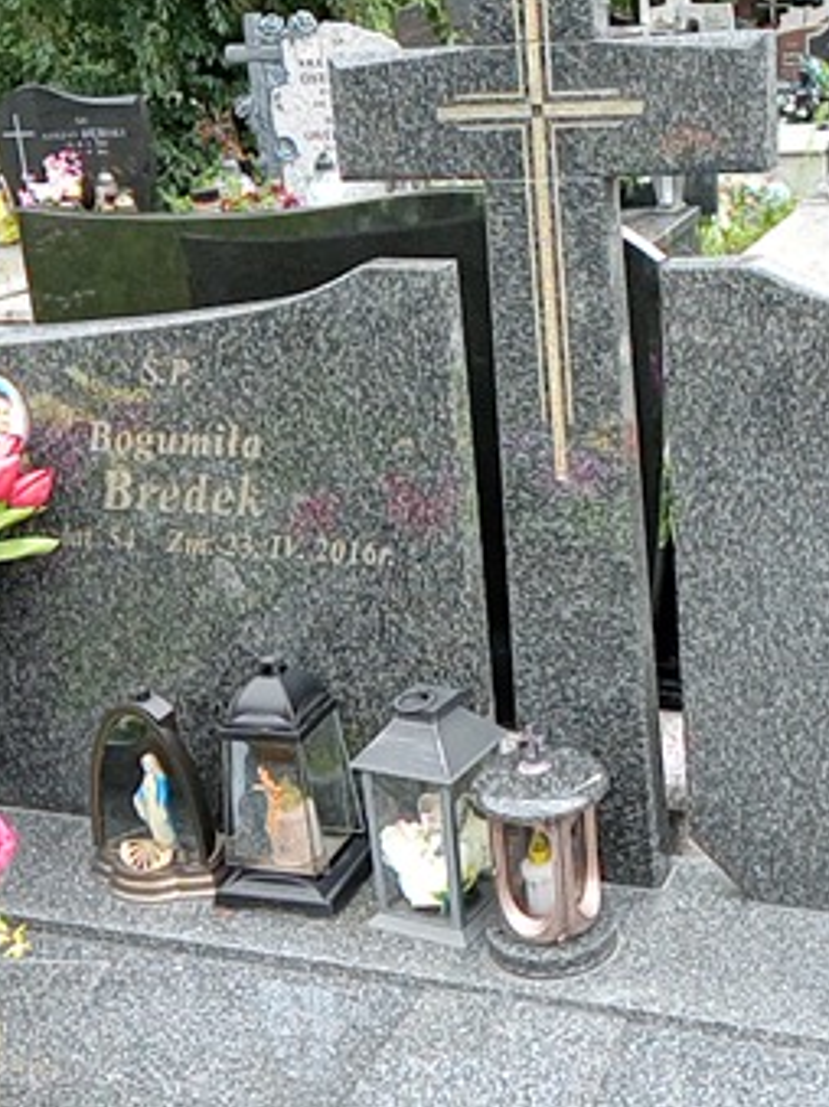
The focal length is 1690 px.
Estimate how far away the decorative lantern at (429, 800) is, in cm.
193.9
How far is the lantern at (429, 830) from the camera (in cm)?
193.9
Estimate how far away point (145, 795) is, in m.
2.00
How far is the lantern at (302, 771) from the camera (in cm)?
200.9
